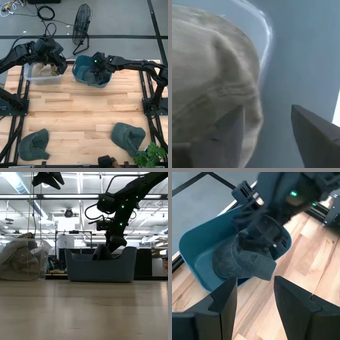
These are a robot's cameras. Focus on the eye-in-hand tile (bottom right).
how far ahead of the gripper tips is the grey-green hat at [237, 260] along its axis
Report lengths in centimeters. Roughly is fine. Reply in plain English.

Something like 25 centimetres.

